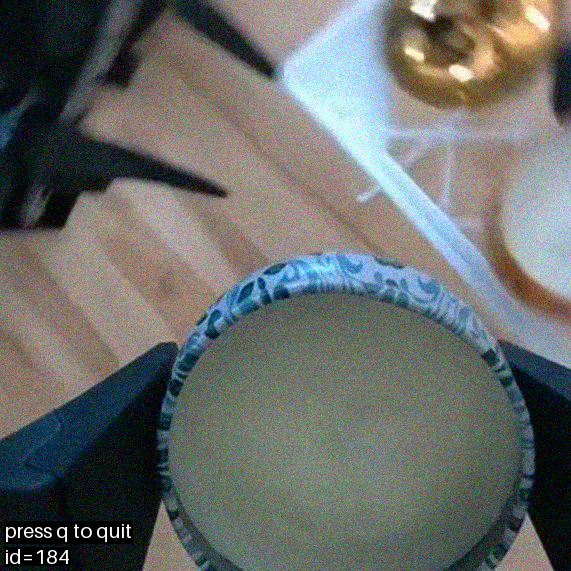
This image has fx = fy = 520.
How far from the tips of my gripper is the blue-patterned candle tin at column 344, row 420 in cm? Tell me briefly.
Looks like 2.5 centimeters.
